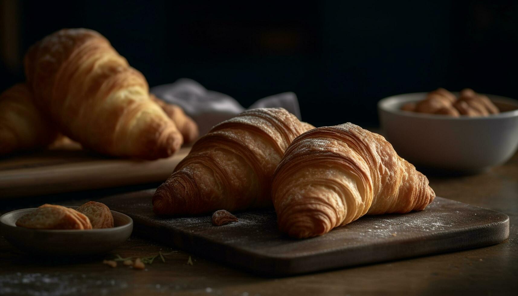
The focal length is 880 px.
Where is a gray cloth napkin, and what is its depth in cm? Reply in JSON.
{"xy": [216, 102], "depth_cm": 110.7}
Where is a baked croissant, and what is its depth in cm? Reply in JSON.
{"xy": [343, 180], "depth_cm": 66.3}
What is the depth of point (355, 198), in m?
0.67
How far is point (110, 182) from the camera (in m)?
0.87
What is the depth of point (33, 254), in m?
0.63
